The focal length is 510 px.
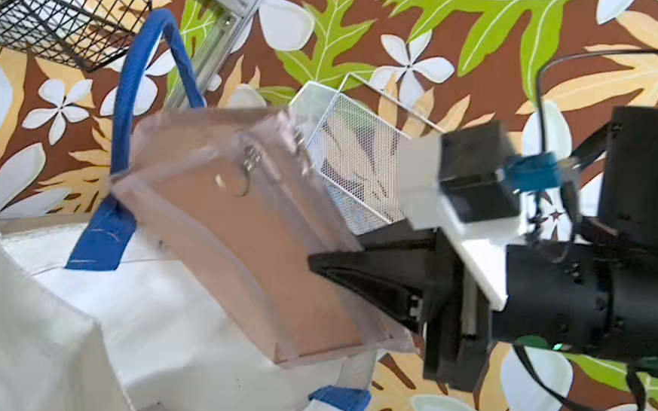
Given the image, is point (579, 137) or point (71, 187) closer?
point (579, 137)

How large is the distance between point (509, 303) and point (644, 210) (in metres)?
0.074

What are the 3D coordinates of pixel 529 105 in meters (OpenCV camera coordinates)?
(0.234, -0.115, 0.652)

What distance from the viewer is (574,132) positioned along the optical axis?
639 mm

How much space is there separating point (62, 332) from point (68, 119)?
47.4 cm

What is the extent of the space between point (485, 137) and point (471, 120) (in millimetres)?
469

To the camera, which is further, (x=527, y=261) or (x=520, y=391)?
(x=520, y=391)

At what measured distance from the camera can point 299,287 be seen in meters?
0.342

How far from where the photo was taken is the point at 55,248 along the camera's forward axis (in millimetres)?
269

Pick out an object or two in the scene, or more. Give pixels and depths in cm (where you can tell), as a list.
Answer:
- pouch (221, 224)
- open bag (1, 367): 22.9 cm

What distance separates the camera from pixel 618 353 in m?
0.284

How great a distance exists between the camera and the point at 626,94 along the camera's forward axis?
24.59 inches

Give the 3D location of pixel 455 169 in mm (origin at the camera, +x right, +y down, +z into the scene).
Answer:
(50, -14, 219)

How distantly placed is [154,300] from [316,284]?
0.135 m

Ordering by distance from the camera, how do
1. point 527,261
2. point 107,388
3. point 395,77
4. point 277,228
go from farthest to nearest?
point 395,77
point 277,228
point 527,261
point 107,388

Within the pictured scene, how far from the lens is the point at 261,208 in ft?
0.970

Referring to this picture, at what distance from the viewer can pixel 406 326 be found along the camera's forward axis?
31.9 centimetres

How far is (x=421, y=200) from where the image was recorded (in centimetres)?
22.4
